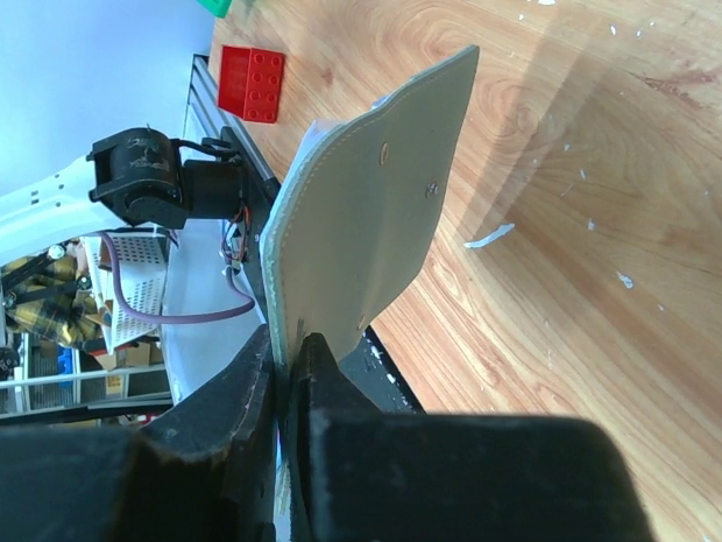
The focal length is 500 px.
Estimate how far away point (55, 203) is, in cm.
47.1
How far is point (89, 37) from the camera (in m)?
0.665
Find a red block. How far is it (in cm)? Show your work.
Pixel: (249, 86)
Edges: (246, 120), (254, 48)
Size in the image = √((254 − 246)² + (120 − 48)²) = 72 px
Physical size ≈ 6.3 cm
Distance = focal length × physical size / size in the image = 500 × 6.3 / 72 = 43.8 cm
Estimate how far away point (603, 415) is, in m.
0.198
